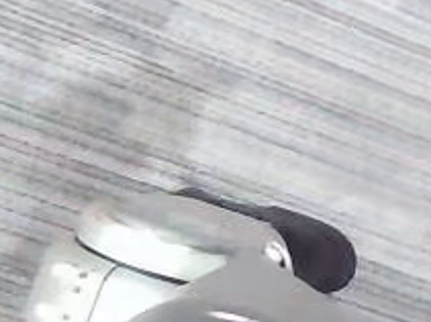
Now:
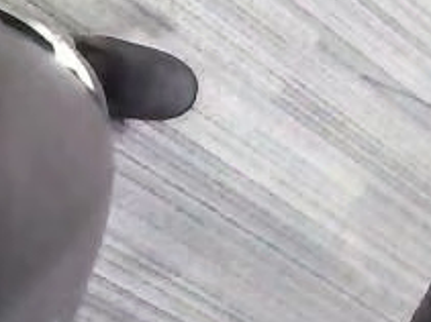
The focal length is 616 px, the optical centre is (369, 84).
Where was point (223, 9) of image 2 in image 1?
[367, 128]
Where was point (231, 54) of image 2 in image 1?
[385, 168]
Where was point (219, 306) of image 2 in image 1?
out of view
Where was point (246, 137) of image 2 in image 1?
[419, 245]
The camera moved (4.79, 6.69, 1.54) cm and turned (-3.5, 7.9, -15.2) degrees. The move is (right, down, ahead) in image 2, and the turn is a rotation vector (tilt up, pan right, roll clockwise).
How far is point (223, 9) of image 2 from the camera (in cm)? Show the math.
In image 1: (367, 128)
Lens distortion: small
Without the rotation = (367, 128) rotated by (3.5, -7.9, 15.2) degrees = (276, 78)
Disparity in y = 78 - 9 = 69 px
Pixels from centre = 78 - 84 = -6 px
Depth = (focal length * move down - pixels from centre * move ahead) / disparity = (616 * 6.69 - (-6) * 1.54) / 69 = (4121.04 - (-9.24)) / 69 = 4130.28 / 69 = 59.9 cm
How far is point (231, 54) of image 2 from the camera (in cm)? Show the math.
In image 1: (385, 168)
Lens distortion: small
Without the rotation = (385, 168) rotated by (3.5, -7.9, 15.2) degrees = (283, 121)
Disparity in y = 121 - 54 = 67 px
Pixels from centre = 121 - 84 = 37 px
Depth = (focal length * move down - pixels from centre * move ahead) / disparity = (616 * 6.69 - 37 * 1.54) / 67 = (4121.04 - 56.98) / 67 = 4064.06 / 67 = 60.7 cm
